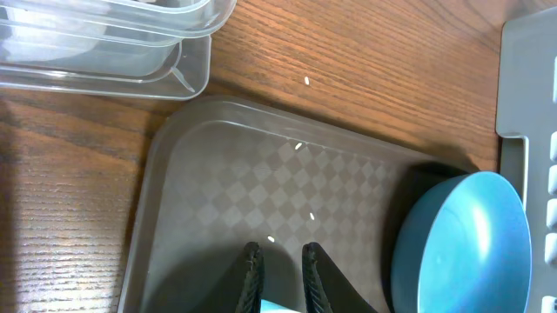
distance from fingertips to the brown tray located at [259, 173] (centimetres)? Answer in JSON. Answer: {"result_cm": 11.7}
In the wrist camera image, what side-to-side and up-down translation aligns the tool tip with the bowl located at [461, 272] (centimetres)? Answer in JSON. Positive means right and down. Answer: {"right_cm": 21.4, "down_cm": 19.6}
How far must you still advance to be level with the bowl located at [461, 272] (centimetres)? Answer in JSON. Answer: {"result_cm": 16.6}
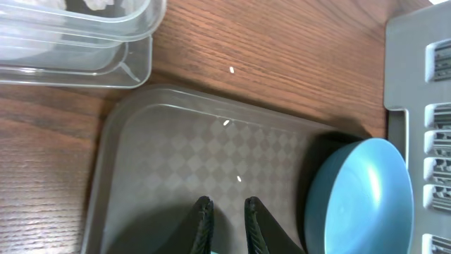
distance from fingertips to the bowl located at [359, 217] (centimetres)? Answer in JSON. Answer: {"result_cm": 33.0}
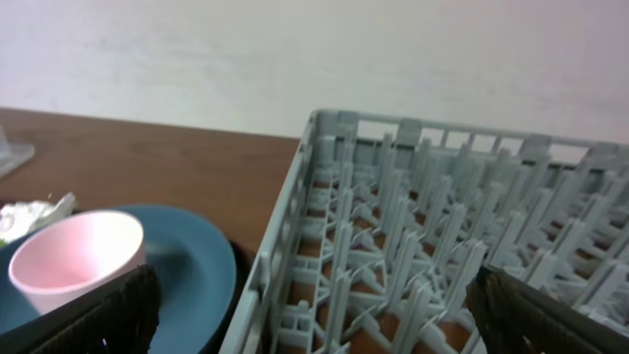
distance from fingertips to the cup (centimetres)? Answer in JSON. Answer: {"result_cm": 23.1}
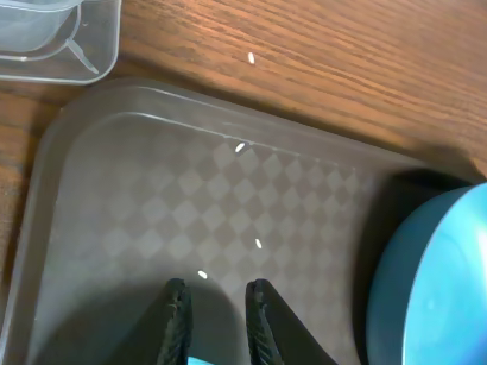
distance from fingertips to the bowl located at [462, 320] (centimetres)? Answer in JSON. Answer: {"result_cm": 33.4}
